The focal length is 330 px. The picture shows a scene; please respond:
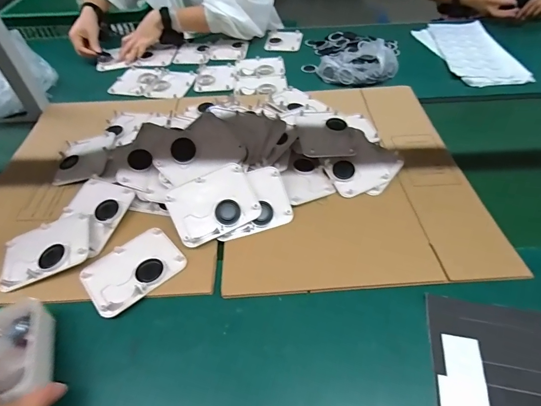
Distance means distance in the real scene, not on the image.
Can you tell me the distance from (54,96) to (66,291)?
1.968 ft

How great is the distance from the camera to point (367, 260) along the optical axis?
48.1cm

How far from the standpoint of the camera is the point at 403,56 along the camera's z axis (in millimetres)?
893

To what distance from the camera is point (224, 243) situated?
1.666ft

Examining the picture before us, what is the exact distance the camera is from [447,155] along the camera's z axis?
0.62 m

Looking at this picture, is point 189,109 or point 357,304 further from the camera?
point 189,109

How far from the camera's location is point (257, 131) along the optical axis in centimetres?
58.9

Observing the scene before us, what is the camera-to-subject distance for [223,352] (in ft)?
1.32

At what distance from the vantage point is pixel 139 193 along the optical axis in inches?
21.80

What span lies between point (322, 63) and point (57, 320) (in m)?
0.74

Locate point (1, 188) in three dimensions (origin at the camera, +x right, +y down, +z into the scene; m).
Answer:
(-0.460, -0.025, 0.572)

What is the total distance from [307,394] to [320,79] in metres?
0.69

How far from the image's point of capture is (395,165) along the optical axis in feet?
1.89

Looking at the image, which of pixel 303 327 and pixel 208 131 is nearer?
pixel 303 327

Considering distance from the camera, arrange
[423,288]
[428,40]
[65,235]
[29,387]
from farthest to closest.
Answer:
[428,40] → [65,235] → [423,288] → [29,387]

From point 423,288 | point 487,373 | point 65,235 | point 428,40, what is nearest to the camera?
point 487,373

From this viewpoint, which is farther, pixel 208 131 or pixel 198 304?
pixel 208 131

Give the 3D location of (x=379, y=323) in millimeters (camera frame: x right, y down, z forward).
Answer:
(137, 150, 418)

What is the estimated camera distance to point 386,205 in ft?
1.79

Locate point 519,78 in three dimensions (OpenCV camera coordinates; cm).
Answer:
(57.5, -28.8, 77.3)

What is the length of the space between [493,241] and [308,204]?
30.1 centimetres

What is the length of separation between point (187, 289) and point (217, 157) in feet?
0.70

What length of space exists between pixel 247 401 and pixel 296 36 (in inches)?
37.16
